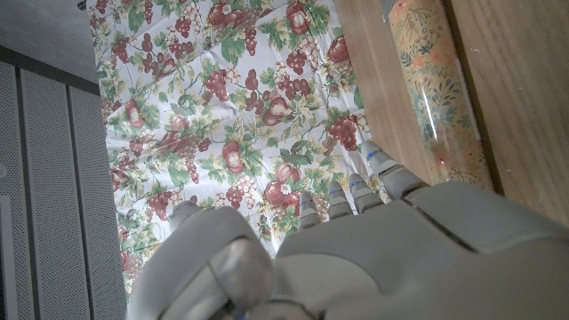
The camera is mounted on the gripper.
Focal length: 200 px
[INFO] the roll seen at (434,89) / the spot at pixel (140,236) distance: 805 mm
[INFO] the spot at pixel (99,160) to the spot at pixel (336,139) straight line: 1425 mm
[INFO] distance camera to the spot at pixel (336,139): 511 mm
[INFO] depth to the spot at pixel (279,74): 583 mm
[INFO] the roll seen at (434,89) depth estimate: 152 mm
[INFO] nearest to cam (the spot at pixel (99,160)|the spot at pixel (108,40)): the spot at pixel (108,40)
